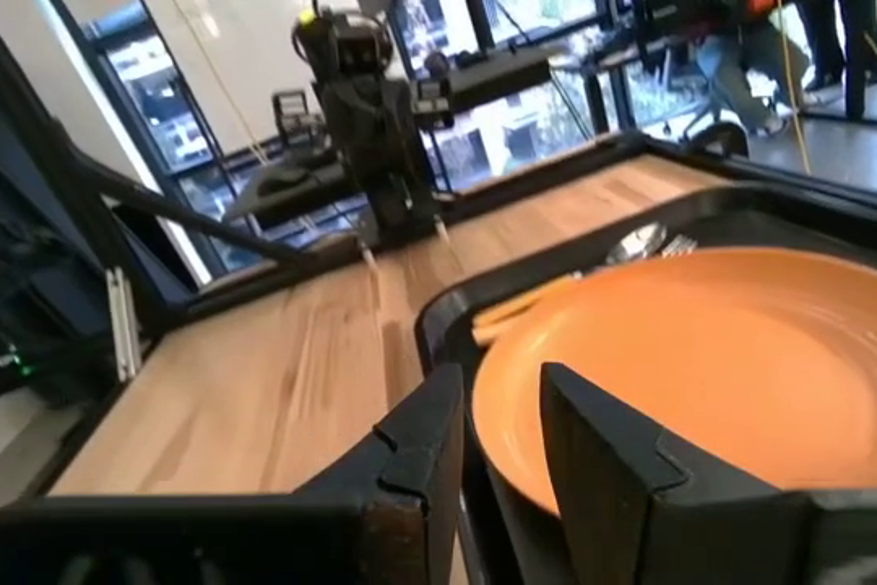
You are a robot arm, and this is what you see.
**Question:** How far forward is the plate at 783,355, measured from the fingertips along where the gripper points? Tell me briefly.
**Answer:** Approximately 188 mm.

**Question:** lateral offset of the plate at 783,355 from the gripper fingers? Answer in a sentence.
**Answer:** My estimate is 186 mm to the right.

